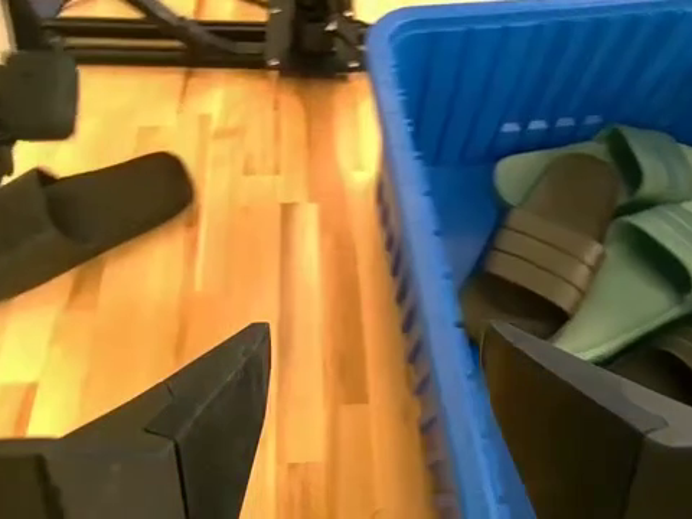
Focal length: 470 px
Q1. With 0.6 m more along my pointing direction, would I still be short of the bin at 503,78? Reply YES or NO.
A1. NO

Q2. Is the black slide at 51,221 at a distance of less than 0.3 m from the tips of the gripper fingers? Reply YES or NO.
A2. NO

Q3. Gripper needs to face the bin. What's the shift across and up/down (metres)? Round it.
A3. 0.15 m to the right and 0.06 m up

